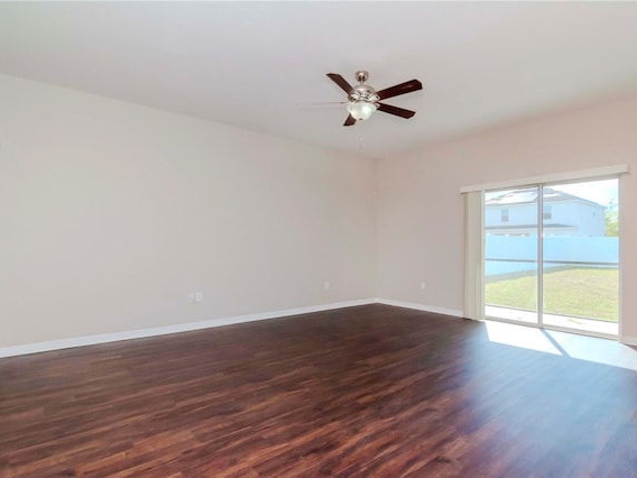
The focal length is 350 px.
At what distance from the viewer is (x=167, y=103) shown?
4.38 metres

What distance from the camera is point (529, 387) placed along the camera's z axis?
288cm

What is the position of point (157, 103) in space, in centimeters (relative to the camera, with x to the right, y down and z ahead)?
(-202, -169, 438)

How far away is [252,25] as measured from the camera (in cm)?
277

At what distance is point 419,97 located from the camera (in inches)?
159

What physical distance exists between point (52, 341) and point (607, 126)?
6.98 metres

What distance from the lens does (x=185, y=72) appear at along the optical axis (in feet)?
11.6

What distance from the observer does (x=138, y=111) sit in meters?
4.44

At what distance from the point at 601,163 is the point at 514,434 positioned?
12.6ft

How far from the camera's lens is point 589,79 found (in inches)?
142

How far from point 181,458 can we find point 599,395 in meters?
3.06

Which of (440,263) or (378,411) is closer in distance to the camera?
(378,411)

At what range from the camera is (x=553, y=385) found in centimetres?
292

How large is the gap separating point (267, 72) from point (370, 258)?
14.4 feet

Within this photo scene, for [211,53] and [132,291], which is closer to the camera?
[211,53]

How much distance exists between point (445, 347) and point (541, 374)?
3.28 ft

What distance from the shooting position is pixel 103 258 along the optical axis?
4192 mm

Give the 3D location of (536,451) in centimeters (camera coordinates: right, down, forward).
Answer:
(125, 122, 200)

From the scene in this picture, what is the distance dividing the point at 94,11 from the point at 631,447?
4.65 m

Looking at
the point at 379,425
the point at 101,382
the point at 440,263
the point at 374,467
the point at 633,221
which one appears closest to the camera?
the point at 374,467

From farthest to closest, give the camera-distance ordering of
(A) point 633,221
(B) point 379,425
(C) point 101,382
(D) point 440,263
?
(D) point 440,263, (A) point 633,221, (C) point 101,382, (B) point 379,425

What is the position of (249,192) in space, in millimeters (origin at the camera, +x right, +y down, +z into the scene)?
(-1072, -722, 5429)

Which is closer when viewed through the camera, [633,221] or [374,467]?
[374,467]
